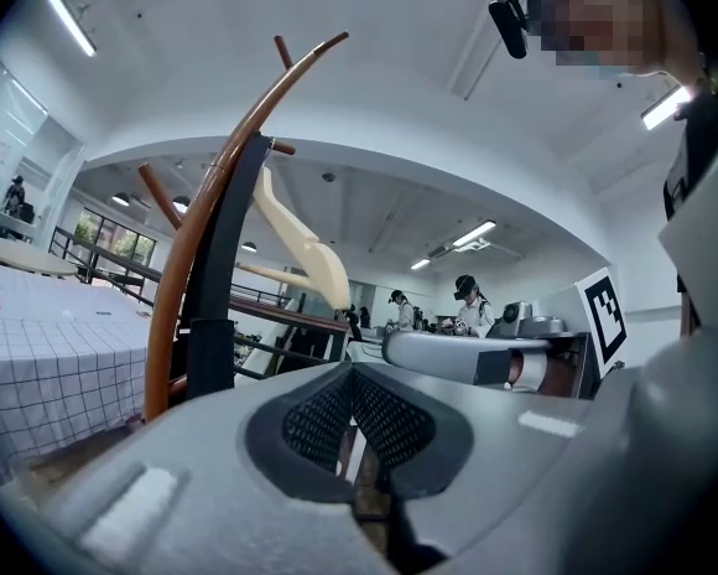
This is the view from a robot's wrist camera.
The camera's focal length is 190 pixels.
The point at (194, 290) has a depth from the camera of 17.6 cm.
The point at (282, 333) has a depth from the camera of 375.9 cm.
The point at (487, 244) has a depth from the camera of 324.0 cm.
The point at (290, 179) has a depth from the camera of 332.2 cm.
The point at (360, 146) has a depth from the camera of 108.4 cm.
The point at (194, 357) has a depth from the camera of 15.5 cm.
